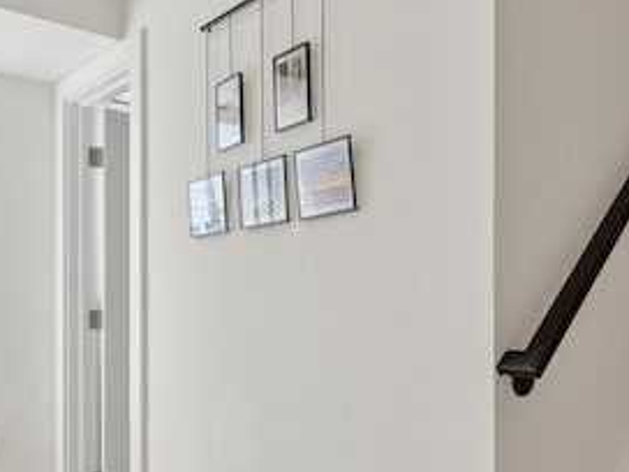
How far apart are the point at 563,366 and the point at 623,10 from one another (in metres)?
0.93

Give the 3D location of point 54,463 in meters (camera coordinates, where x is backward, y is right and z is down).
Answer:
(-3.47, -1.23, 1.12)

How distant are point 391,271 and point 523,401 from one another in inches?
17.3

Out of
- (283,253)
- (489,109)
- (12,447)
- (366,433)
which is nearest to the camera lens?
(489,109)

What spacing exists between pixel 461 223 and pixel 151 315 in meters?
1.63

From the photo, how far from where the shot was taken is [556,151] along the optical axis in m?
1.49

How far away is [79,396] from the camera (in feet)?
11.2

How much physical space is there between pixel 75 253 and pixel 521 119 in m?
2.62

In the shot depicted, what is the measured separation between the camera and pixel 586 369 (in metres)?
1.50

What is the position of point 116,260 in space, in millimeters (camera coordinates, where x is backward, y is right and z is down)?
(-3588, -940, 138)

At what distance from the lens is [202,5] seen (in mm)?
2537

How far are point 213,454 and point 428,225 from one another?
3.98 feet

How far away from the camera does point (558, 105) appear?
150 cm

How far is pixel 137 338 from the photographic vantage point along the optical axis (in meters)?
2.77

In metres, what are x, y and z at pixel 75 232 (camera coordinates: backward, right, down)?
(-3.51, -1.10, 0.00)

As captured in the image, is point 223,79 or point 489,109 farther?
point 223,79

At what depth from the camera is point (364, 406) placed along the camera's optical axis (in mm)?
1657

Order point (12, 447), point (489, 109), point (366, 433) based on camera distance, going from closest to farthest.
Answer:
point (489, 109) < point (366, 433) < point (12, 447)

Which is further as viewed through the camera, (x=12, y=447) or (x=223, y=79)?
(x=12, y=447)

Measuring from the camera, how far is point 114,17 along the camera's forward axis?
3.10m

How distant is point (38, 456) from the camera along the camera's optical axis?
3452mm

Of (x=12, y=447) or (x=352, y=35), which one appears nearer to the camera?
(x=352, y=35)

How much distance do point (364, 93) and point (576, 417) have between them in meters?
0.94
